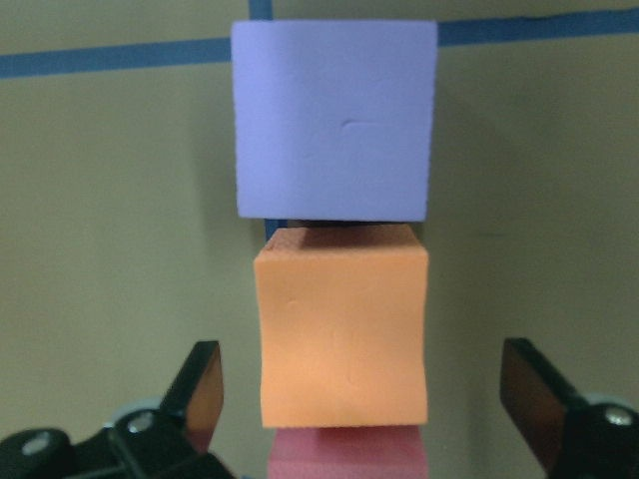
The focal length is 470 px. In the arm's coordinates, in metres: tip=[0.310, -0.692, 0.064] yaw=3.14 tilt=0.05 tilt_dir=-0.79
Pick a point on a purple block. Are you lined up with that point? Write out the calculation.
Purple block: at (335, 120)
Spot straight below the gripper: (361, 351)
Gap right in the image ~ -0.006 m
Gap up in the image ~ 0.077 m
Image right, in the arm's axes = (cos(yaw), sin(yaw)) = (cos(3.14), sin(3.14)) = (-1.000, 0.002)
Image up, in the arm's axes = (-sin(yaw), cos(yaw)) = (-0.002, -1.000)
Move = gap right * image right + gap up * image up = -0.006 * (-1.000, 0.002) + 0.077 * (-0.002, -1.000) = (0.006, -0.077) m
Goal = tip + move = (0.310, -0.692) + (0.006, -0.077) = (0.316, -0.769) m
Distance to move = sqrt(0.006**2 + (-0.077)**2) = 0.077 m
Lined up (within 0.02 m)? 0.077 >= 0.02, so no
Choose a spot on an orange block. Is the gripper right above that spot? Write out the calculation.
Orange block: at (340, 329)
Spot straight below the gripper: (361, 351)
Gap right in the image ~ -0.006 m
Gap up in the image ~ 0.009 m
Image right, in the arm's axes = (cos(yaw), sin(yaw)) = (cos(3.14), sin(3.14)) = (-1.000, 0.002)
Image up, in the arm's axes = (-sin(yaw), cos(yaw)) = (-0.002, -1.000)
Move = gap right * image right + gap up * image up = -0.006 * (-1.000, 0.002) + 0.009 * (-0.002, -1.000) = (0.006, -0.009) m
Goal = tip + move = (0.310, -0.692) + (0.006, -0.009) = (0.316, -0.701) m
Distance to move = sqrt(0.006**2 + (-0.009)**2) = 0.011 m
Lined up (within 0.02 m)? 0.011 < 0.02, so yes
